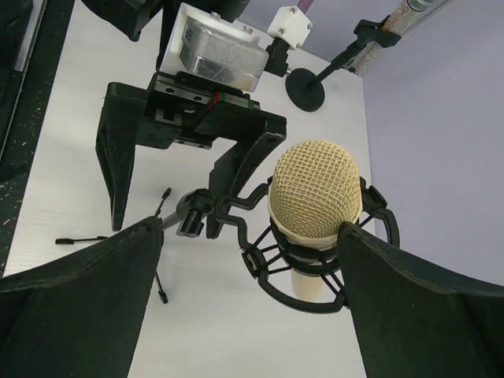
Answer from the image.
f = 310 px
[request] From the jaws, how far left or right is the microphone at (313, 194)?
[reply] right by 31 millimetres
[request] How far ahead, along the approach direction, is the microphone at (313, 194) from the gripper fingers?
[reply] 9 millimetres
